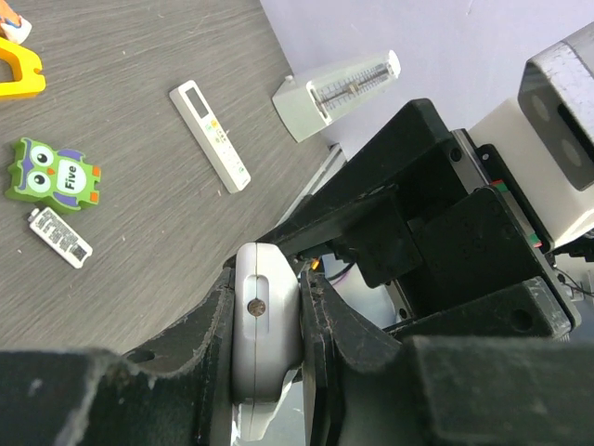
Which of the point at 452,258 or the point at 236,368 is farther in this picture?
the point at 452,258

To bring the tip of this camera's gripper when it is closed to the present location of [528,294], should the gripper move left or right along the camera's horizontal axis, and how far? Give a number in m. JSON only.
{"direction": "right", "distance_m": 0.090}

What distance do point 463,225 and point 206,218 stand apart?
1.219ft

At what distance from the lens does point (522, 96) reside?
14.5 cm

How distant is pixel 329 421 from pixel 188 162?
1.475 feet

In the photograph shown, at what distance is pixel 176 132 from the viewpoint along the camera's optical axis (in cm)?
48.1

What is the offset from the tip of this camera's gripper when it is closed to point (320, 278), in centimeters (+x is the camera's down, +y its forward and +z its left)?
(-0.1, -2.1, -1.6)

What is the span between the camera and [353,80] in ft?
2.12

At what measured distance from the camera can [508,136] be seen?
0.16m

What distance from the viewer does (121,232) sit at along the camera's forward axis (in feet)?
1.28

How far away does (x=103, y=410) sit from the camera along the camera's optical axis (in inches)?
1.41

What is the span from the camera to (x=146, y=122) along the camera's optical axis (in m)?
0.45

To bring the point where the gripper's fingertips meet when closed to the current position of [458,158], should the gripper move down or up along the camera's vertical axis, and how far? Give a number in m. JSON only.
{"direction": "up", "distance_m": 0.046}

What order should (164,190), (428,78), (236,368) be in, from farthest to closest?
(428,78)
(164,190)
(236,368)

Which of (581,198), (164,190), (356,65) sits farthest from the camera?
(356,65)

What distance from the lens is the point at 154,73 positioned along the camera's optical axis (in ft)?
1.54

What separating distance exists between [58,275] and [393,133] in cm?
30.3

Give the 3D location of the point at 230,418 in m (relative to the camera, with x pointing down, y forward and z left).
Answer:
(0.051, 0.104, 0.018)

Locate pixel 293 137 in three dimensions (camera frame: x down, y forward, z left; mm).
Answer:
(-152, 718, 7)

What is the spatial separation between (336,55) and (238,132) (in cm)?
29.6

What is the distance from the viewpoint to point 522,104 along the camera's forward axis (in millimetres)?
149

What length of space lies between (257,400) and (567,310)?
4.63 inches

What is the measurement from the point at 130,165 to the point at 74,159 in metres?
0.07

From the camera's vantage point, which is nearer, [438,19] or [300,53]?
[438,19]

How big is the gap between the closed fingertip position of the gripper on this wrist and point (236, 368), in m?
0.05

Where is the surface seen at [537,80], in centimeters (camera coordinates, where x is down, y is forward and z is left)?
(-4.5, 12.8, -7.6)

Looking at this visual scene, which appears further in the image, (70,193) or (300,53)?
(300,53)
